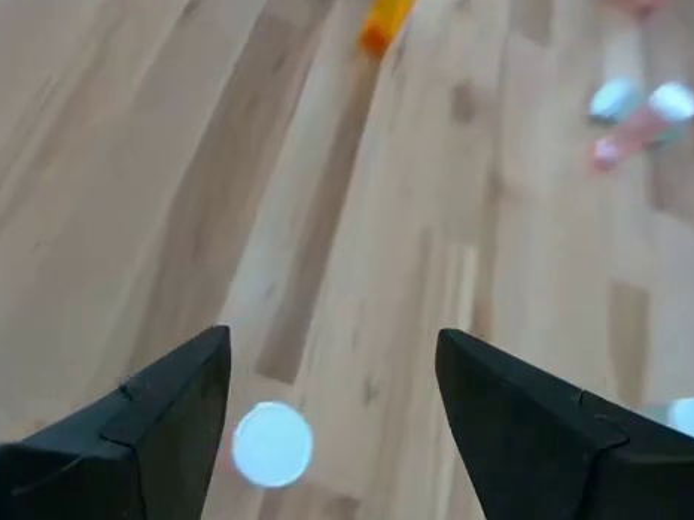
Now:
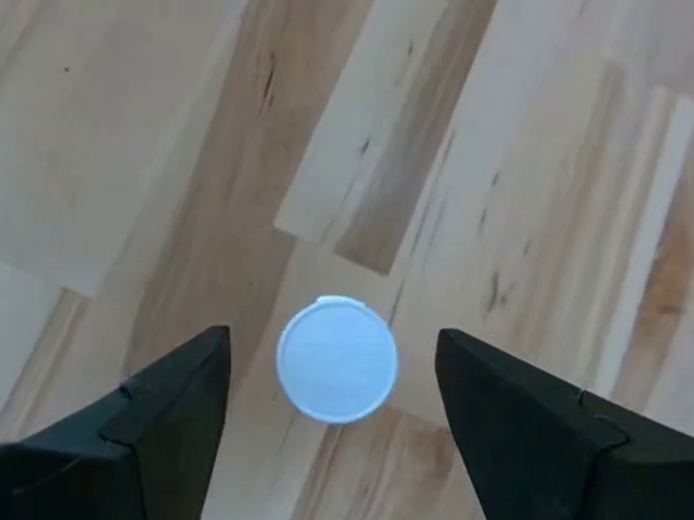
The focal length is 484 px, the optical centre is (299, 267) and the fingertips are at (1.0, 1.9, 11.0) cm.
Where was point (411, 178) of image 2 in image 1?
[303, 313]
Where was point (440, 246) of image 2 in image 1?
[328, 360]
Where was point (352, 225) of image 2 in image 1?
[265, 351]
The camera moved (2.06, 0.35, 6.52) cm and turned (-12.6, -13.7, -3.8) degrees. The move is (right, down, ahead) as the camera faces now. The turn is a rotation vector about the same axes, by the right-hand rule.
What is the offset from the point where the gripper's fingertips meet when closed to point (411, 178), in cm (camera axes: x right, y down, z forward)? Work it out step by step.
Same point in image 1: (303, 313)
Lens distortion: small
Without the rotation = (303, 313) rotated by (12.6, 13.7, 3.8) degrees = (422, 210)
Shift in y = 210 - 178 = 32 px
Pixels from centre = 210 - 267 = -57 px
Depth = (focal length * move down - pixels from centre * move ahead) / shift = (484 * 0.35 - (-57) * 6.52) / 32 = (169.4 - (-371.64)) / 32 = 541.04 / 32 = 16.9 cm
Right of the camera = (x - centre x) * depth / focal length = (411 - 299) * 16.9 / 484 = 3.9 cm
Down from the camera = (y - centre y) * depth / focal length = (178 - 267) * 16.9 / 484 = -3.1 cm
Offset = (right, down, depth) - fingertips = (3.9, -3.1, 16.9) - (1.0, 1.9, 11.0) = (2.9, -5.0, 5.9) cm
If I closed now, would that point be between the fingertips? no
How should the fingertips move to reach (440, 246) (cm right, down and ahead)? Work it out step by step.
Same point in image 1: (328, 360)
Lens distortion: small
Without the rotation = (328, 360) rotated by (12.6, 13.7, 3.8) degrees = (444, 259)
Shift in y = 259 - 246 = 13 px
Pixels from centre = 259 - 267 = -8 px
Depth = (focal length * move down - pixels from centre * move ahead) / shift = (484 * 0.35 - (-8) * 6.52) / 13 = (169.4 - (-52.16)) / 13 = 221.56 / 13 = 17.0 cm
Right of the camera = (x - centre x) * depth / focal length = (440 - 299) * 17.0 / 484 = 5.0 cm
Down from the camera = (y - centre y) * depth / focal length = (246 - 267) * 17.0 / 484 = -0.7 cm
Offset = (right, down, depth) - fingertips = (5.0, -0.7, 17.0) - (1.0, 1.9, 11.0) = (4.0, -2.6, 6.0) cm
If I closed now, would that point be between the fingertips? no
